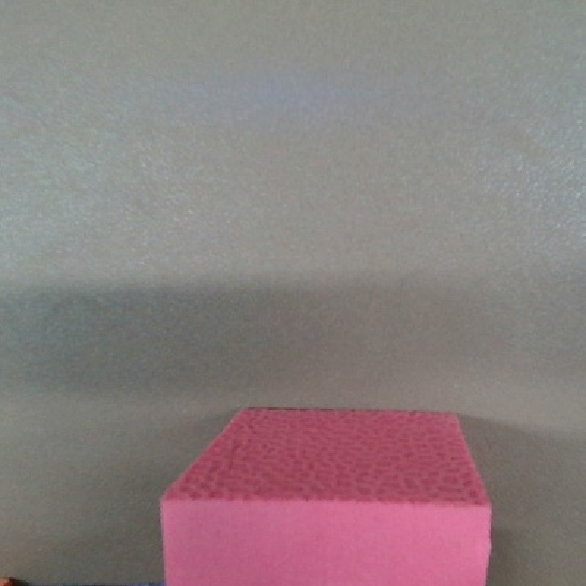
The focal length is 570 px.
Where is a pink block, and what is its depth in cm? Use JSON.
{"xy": [314, 519], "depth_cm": 10.1}
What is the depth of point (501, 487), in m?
0.158
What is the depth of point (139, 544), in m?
0.169
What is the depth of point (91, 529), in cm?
16.9
